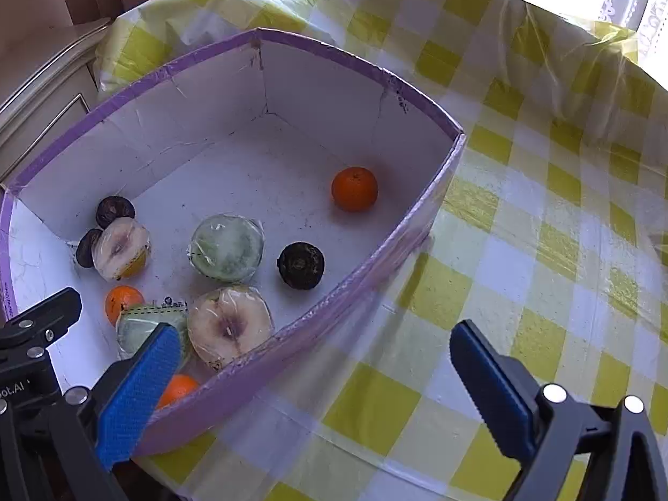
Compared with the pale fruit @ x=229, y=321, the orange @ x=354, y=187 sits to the right in the photo.
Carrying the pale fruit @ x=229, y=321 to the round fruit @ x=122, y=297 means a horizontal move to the left in the frame.
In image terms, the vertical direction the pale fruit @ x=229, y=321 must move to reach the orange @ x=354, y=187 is up.
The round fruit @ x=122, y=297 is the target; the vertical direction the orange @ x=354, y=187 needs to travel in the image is down.
